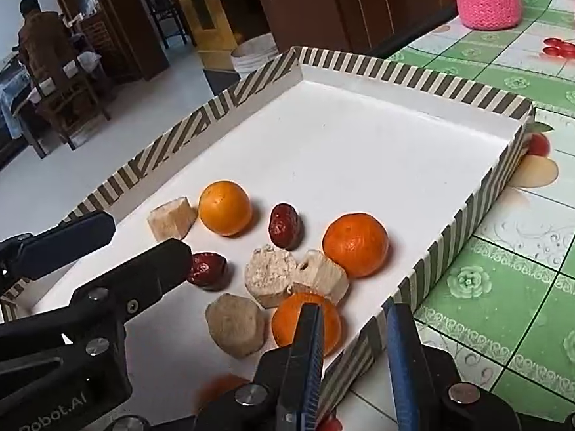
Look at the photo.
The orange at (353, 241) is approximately 3.2cm in width.
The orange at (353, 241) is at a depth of 19.4cm.
